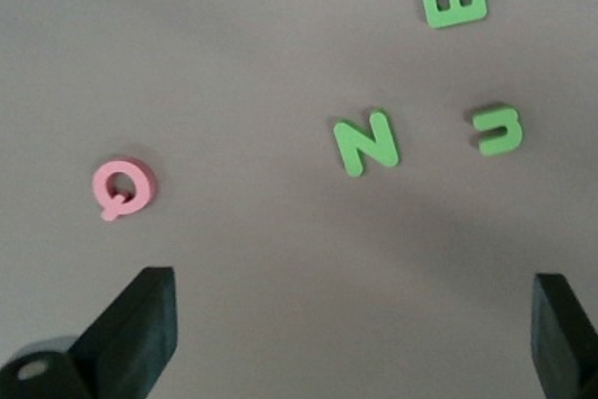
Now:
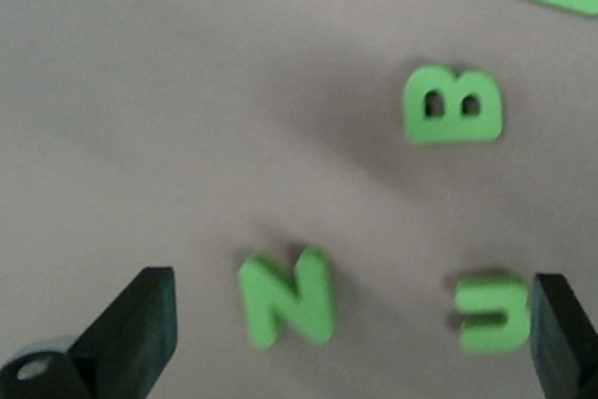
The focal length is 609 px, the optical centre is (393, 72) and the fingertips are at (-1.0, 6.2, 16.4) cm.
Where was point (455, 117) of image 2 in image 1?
[456, 7]
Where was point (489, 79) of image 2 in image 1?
out of view
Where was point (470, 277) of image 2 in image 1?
[480, 110]
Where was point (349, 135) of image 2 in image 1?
[391, 30]
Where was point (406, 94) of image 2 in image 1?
out of view
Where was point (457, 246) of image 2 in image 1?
[469, 91]
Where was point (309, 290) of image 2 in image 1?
[379, 134]
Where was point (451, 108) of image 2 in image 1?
[454, 2]
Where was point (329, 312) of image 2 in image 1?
[394, 146]
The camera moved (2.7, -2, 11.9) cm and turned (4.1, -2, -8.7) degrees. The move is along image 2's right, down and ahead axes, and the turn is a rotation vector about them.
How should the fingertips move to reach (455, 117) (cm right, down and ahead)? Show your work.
Same point in image 1: (456, 7)
Lens distortion: small
With the camera's turn undone = (456, 7) rotated by (-4.1, 2, 8.7) degrees = (483, 62)
Parallax in y = 62 - 117 = -55 px
Pixels from centre = 62 - 72 = -10 px
Depth = (focal length · move down - pixels from centre · move ahead) / parallax = (609 · (-2) - (-10) · 11.9) / (-55) = (-1218 - (-119)) / (-55) = -1099 / (-55) = 20.0 cm
Right of the camera = (x - centre x) · depth / focal length = (455 - 393) · 20.0 / 609 = 2.0 cm
Down from the camera = (y - centre y) · depth / focal length = (117 - 72) · 20.0 / 609 = 1.5 cm
Offset = (right, down, depth) - fingertips = (2.0, 1.5, 20.0) - (-1.0, 6.2, 16.4) = (3.0, -4.7, 3.6) cm
Between the fingers? no
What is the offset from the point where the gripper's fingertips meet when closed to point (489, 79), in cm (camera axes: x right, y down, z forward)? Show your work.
Same point in image 1: out of view, so can't triangulate
Depth ≈ 19.7 cm
Right of the camera = (x - centre x) · depth / focal length = (489 - 393) · 19.7 / 609 = 3.1 cm
Down from the camera = (y - centre y) · depth / focal length = (79 - 72) · 19.7 / 609 = 0.2 cm
Offset = (right, down, depth) - fingertips = (3.1, 0.2, 19.7) - (-1.0, 6.2, 16.4) = (4.1, -6.0, 3.3) cm
Between the fingers? no
